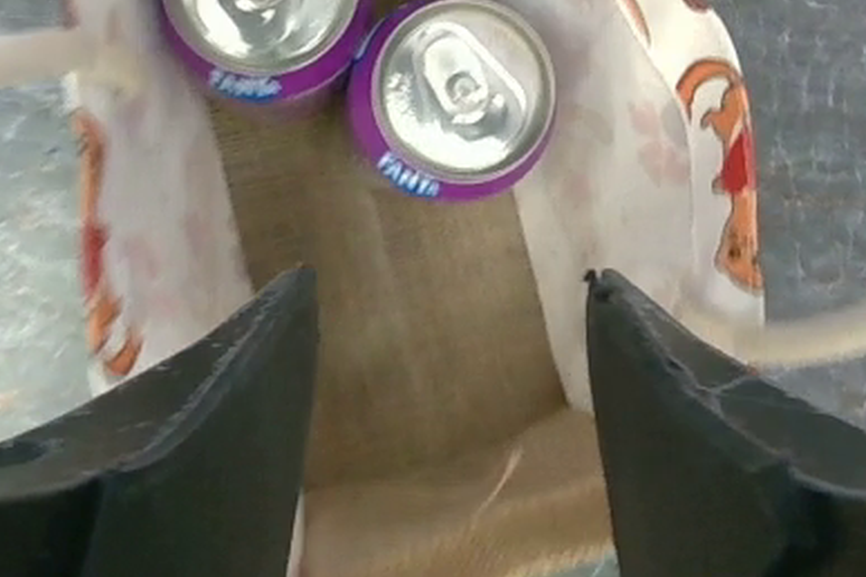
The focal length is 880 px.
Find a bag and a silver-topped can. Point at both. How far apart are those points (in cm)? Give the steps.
Bag: pixel (484, 488), depth ≈ 27.4 cm
Silver-topped can: pixel (453, 74), depth ≈ 25.8 cm
Offset across the image ≈ 12.8 cm
Depth offset = 27.4 - 25.8 = 1.6 cm
Total distance = √(offset across the image² + depth offset²) = √(12.8² + 1.6²) = 12.9 cm
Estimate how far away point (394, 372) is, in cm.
36.3
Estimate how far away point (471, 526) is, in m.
0.241
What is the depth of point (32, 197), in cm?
34.5
